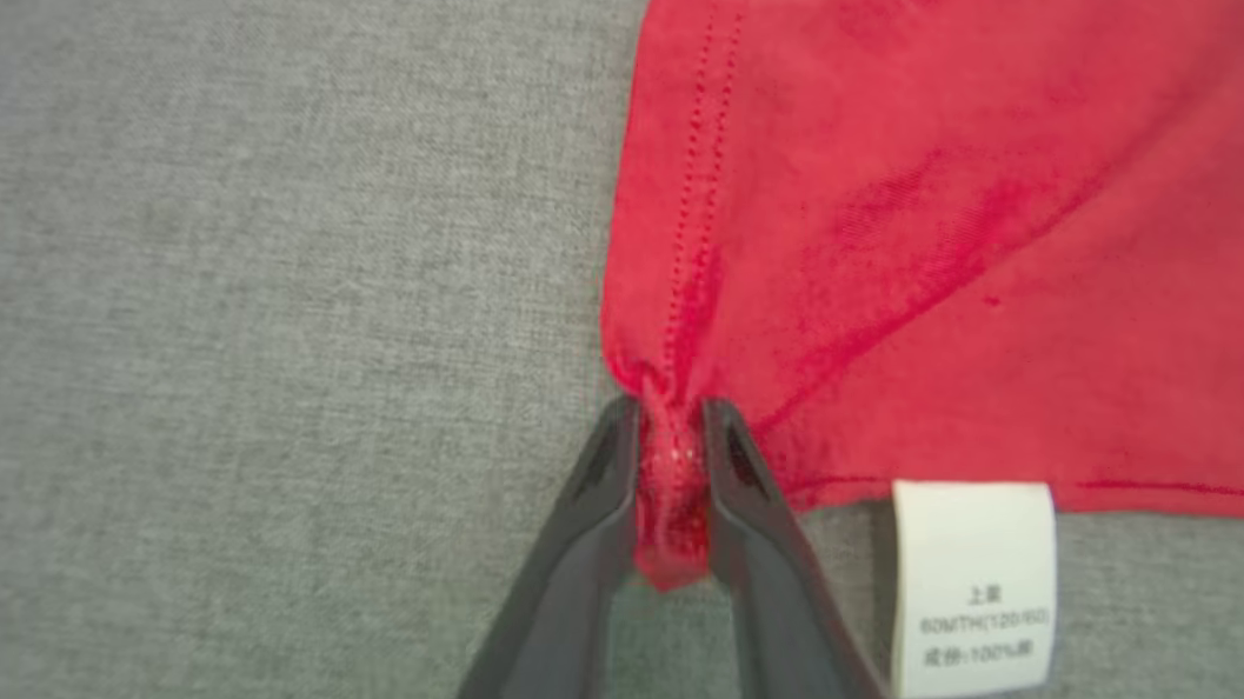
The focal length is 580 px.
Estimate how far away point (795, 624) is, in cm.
6.2
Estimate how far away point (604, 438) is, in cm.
8.9
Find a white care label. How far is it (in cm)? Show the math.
Position in the image: (972, 586)
Opposite edges: (972, 697), (975, 484)
Size in pixels = sqrt((975 - 972)^2 + (697 - 484)^2) = 213 px
Actual size ≈ 3.4 cm
Distance = focal length * actual size / size in pixels = 580 * 3.4 / 213 = 9.3 cm
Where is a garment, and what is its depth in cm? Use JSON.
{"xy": [959, 215], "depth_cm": 11.1}
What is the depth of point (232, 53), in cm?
11.3
